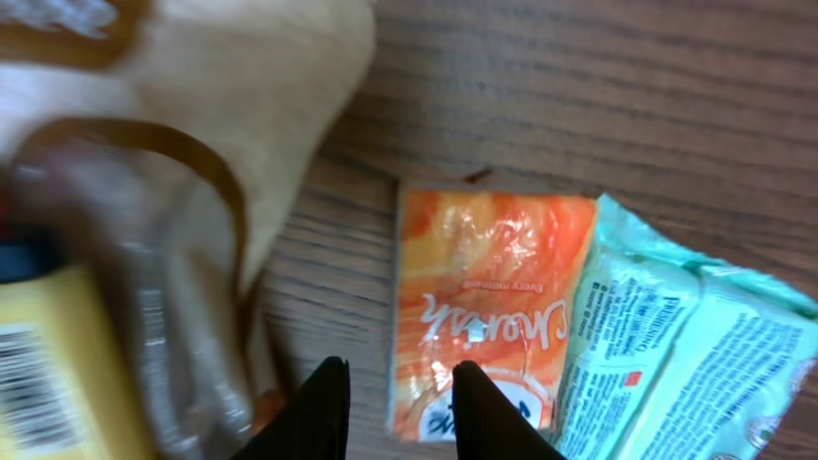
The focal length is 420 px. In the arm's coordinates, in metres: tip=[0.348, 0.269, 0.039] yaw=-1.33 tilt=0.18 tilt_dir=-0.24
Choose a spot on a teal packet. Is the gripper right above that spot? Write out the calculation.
Teal packet: at (692, 345)
Going straight down, the gripper lands at: (398, 331)
Error right in the picture ≈ 0.083 m
Error up in the picture ≈ -0.005 m
Picture right, in the arm's axes = (cos(yaw), sin(yaw)) = (cos(-1.33), sin(-1.33)) = (0.238, -0.971)
Picture up, in the arm's axes = (-sin(yaw), cos(yaw)) = (0.971, 0.238)
Move = error right · picture right + error up · picture up = 0.083 · (0.238, -0.971) + (-0.005) · (0.971, 0.238) = (0.015, -0.082) m
New position = tip + move = (0.348, 0.269) + (0.015, -0.082) = (0.363, 0.187) m
Distance to move = √(0.015² + (-0.082)²) = 0.083 m
Lined up (within 0.02 m)? 0.083 ≥ 0.02, so no
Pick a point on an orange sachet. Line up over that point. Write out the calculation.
Orange sachet: at (492, 307)
Going straight down, the gripper lands at: (398, 331)
Error right in the picture ≈ 0.027 m
Error up in the picture ≈ 0.006 m
Picture right, in the arm's axes = (cos(yaw), sin(yaw)) = (cos(-1.33), sin(-1.33)) = (0.238, -0.971)
Picture up, in the arm's axes = (-sin(yaw), cos(yaw)) = (0.971, 0.238)
Move = error right · picture right + error up · picture up = 0.027 · (0.238, -0.971) + 0.006 · (0.971, 0.238) = (0.012, -0.025) m
New position = tip + move = (0.348, 0.269) + (0.012, -0.025) = (0.360, 0.244) m
Distance to move = √(0.012² + (-0.025)²) = 0.028 m
Lined up already (within 0.02 m)? 0.028 ≥ 0.02, so no
